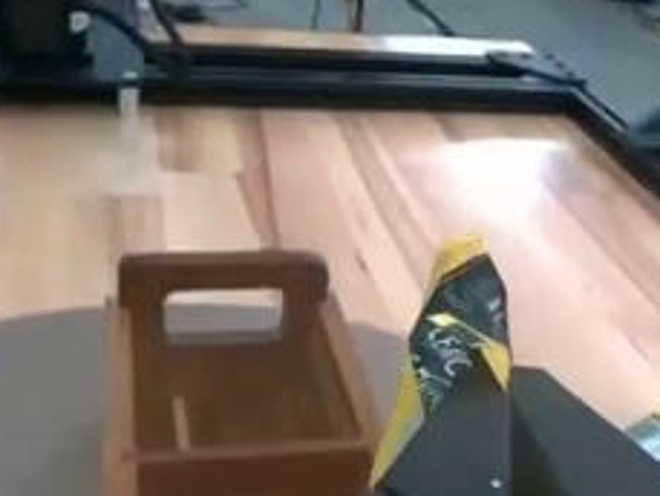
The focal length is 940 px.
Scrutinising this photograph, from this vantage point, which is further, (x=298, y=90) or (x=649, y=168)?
(x=298, y=90)

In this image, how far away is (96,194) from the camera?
1.622 feet

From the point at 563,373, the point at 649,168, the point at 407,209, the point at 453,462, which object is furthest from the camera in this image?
the point at 649,168

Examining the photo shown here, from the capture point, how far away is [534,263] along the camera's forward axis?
18.57 inches

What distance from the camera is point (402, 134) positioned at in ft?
2.006

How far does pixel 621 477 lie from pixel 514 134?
574mm

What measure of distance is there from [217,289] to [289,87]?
1.089ft

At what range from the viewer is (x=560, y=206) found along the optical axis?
21.05 inches

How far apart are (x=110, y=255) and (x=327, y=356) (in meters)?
0.165

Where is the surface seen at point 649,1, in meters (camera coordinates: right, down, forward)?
(1.589, -1.223, 4.504)

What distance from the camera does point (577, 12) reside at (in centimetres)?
437.7

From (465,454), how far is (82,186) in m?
0.445

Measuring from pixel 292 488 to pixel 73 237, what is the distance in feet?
0.746

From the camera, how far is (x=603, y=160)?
1.981 ft

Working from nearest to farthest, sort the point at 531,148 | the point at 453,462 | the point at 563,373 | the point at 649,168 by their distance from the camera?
the point at 453,462 < the point at 563,373 < the point at 649,168 < the point at 531,148

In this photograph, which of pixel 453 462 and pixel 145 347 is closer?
pixel 453 462

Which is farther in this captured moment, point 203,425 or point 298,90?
point 298,90

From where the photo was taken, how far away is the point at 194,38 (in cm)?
69.9

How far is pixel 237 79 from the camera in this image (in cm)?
62.1

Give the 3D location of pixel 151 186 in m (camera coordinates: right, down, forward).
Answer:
(-0.093, -0.033, 0.508)

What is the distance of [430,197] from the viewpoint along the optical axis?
1.739ft

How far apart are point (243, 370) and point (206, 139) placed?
262 millimetres

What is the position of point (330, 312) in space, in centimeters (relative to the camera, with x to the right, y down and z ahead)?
(0.1, 2.2, 32.2)
